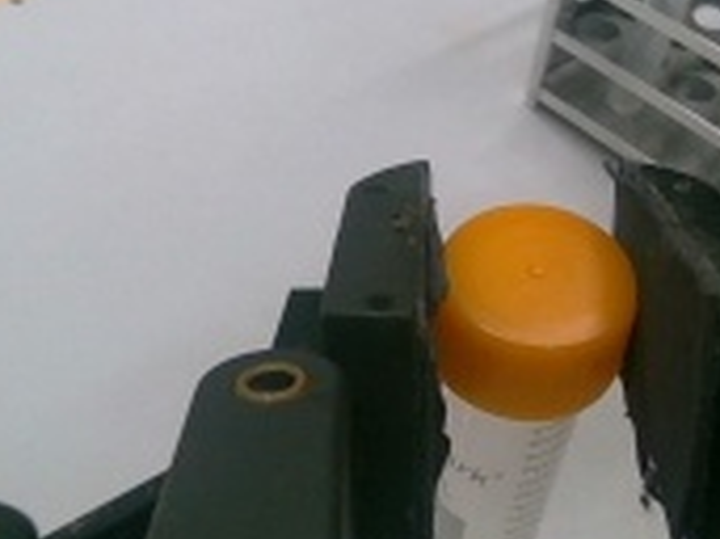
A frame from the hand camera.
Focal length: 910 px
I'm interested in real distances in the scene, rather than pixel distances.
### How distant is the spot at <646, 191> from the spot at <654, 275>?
1.2 centimetres

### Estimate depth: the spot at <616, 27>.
35.3 centimetres

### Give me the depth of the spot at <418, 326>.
7.8 centimetres

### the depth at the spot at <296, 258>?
32.3 centimetres

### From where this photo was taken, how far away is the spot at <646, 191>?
9.9 centimetres

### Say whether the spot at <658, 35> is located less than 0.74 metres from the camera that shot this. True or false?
True

